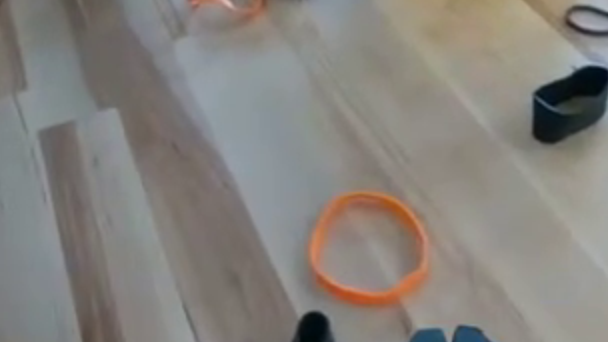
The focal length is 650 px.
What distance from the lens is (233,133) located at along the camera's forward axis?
1.210ft

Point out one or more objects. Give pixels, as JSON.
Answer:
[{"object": "orange band", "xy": [369, 245]}]

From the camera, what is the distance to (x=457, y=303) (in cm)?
27.6

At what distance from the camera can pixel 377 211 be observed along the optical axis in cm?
31.8

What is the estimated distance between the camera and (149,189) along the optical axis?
1.135ft

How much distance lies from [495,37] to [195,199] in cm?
21.1

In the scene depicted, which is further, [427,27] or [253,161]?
[427,27]

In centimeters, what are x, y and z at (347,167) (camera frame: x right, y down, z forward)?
(2.3, -0.2, 34.1)

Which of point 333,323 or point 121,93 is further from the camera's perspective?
point 121,93

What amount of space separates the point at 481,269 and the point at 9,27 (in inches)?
13.85

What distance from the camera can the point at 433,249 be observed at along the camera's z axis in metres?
0.30

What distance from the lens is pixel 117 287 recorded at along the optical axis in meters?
0.30

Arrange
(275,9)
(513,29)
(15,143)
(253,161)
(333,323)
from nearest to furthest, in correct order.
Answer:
(333,323)
(253,161)
(15,143)
(513,29)
(275,9)

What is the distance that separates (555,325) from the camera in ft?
0.86

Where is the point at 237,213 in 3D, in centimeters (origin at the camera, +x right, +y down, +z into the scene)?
(-3.2, 2.1, 32.8)

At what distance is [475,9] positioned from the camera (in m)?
0.43

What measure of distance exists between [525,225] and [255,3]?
0.808 feet

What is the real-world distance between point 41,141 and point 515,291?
267mm
